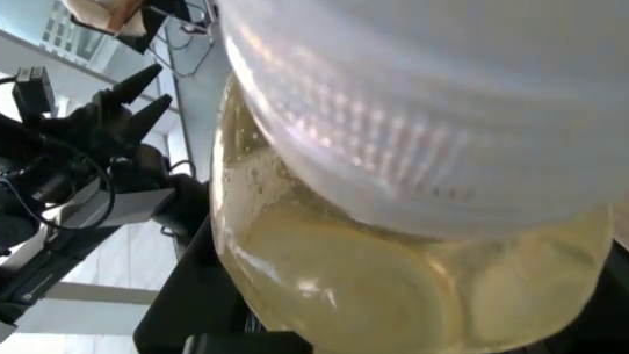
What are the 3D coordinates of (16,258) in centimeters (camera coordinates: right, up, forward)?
(-40.9, -11.2, 54.8)

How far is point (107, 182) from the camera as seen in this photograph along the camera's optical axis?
1.668 feet

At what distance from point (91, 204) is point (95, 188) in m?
0.026

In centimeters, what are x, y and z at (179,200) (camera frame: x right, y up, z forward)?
(-20.5, -3.5, 59.6)

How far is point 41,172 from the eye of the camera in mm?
478

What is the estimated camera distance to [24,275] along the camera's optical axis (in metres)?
0.555

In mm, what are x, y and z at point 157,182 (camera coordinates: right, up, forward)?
(-224, -8, 560)

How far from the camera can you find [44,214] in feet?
1.677

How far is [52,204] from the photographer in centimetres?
50.8

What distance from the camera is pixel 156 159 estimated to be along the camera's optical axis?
1.831 ft

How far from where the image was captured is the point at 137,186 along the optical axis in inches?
21.29

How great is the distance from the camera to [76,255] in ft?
1.851

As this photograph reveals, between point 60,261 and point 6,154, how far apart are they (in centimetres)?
18.3

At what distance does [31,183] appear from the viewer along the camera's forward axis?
1.576 feet
